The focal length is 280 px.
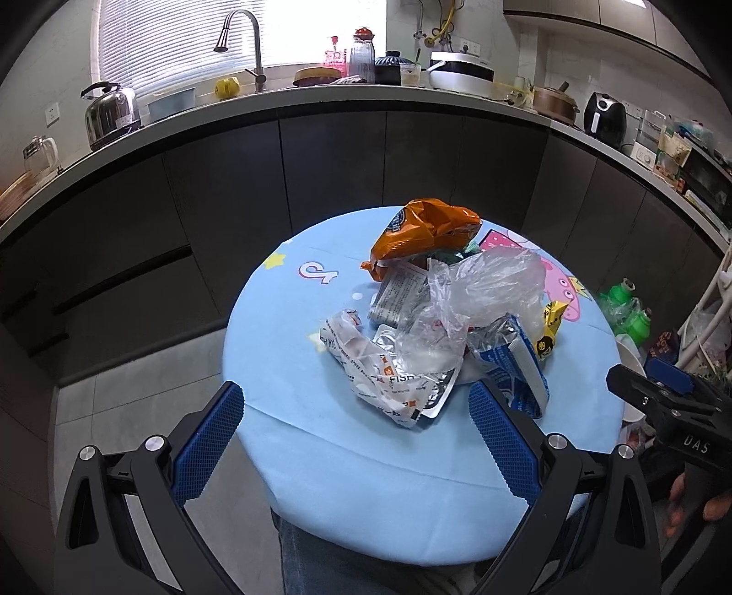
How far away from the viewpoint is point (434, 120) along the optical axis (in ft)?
2.632

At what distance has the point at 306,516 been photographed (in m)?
0.183

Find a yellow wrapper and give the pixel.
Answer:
(551,330)

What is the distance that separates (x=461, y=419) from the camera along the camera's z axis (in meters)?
0.244

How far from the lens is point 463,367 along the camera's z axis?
0.263 meters

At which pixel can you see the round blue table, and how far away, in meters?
(348,458), 0.220 meters

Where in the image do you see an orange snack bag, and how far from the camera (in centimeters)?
[426, 229], 25.9 centimeters

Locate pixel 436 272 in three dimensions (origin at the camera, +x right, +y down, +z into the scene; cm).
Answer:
(6.6, -3.1, 23.5)

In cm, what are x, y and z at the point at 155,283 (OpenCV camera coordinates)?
(-68.6, -8.2, 76.0)

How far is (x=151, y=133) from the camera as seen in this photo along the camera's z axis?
0.468 m

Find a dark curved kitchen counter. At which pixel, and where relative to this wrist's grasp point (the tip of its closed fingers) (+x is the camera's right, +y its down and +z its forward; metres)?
[320, 105], offset (-0.110, -0.609, 0.513)

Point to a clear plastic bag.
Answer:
(485,284)

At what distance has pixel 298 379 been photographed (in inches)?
10.88

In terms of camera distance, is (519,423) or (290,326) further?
(290,326)

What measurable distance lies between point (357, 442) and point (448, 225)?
23.8 centimetres

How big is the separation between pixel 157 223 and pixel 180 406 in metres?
0.617

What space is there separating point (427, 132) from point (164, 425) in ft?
4.514

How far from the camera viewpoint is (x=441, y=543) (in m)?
0.162

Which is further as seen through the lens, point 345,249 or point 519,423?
point 345,249

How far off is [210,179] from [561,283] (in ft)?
2.834

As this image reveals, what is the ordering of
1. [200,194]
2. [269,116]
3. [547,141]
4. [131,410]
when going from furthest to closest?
[547,141] > [131,410] > [200,194] > [269,116]

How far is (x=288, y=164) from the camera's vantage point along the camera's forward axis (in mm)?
731
